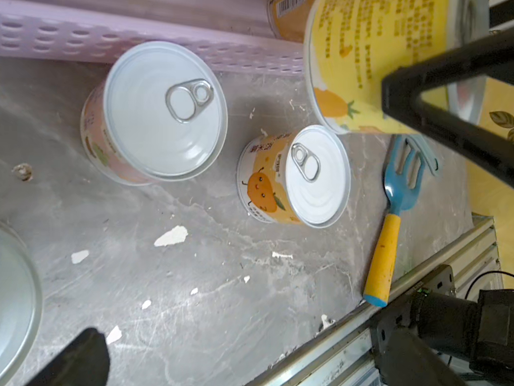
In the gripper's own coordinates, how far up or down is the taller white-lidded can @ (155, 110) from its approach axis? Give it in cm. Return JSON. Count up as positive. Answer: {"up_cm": 3}
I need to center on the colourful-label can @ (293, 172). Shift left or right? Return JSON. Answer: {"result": "right"}
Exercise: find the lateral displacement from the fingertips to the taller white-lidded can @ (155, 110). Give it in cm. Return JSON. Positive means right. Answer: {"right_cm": -5}
